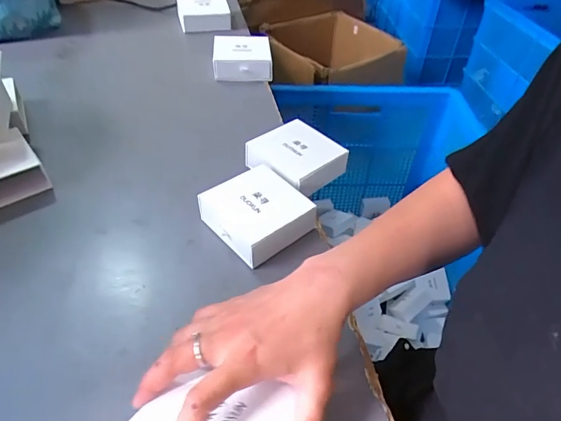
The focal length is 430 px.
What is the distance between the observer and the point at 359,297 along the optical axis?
329 mm

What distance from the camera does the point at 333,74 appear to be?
1574mm

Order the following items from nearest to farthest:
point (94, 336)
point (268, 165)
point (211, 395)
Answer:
point (211, 395), point (94, 336), point (268, 165)

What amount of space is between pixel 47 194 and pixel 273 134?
0.905 ft

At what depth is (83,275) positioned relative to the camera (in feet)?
1.461

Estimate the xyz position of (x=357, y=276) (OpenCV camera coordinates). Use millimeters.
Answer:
(60, 51, 328)

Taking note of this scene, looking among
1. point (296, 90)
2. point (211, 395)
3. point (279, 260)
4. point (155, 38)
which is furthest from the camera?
point (296, 90)

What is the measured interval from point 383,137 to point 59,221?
1.006 m

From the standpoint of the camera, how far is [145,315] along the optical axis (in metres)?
0.412

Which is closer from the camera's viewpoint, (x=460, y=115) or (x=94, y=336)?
(x=94, y=336)

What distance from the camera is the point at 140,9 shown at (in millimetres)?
949

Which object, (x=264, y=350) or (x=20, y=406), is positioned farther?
(x=20, y=406)

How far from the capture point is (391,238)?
360mm

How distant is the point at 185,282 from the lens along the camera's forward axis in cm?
44.0

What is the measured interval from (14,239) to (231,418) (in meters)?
0.314

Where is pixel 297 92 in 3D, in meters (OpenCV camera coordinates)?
(0.049, -0.327, 1.192)

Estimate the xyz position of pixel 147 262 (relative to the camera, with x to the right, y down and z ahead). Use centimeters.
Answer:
(-13.7, 5.4, 45.3)

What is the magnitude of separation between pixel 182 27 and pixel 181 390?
758mm

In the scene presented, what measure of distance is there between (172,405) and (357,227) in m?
1.130

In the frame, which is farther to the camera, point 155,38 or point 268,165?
point 155,38

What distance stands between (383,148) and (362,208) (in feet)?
0.721

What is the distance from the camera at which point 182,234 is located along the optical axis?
0.478 meters

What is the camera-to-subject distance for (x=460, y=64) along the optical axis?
2287 millimetres
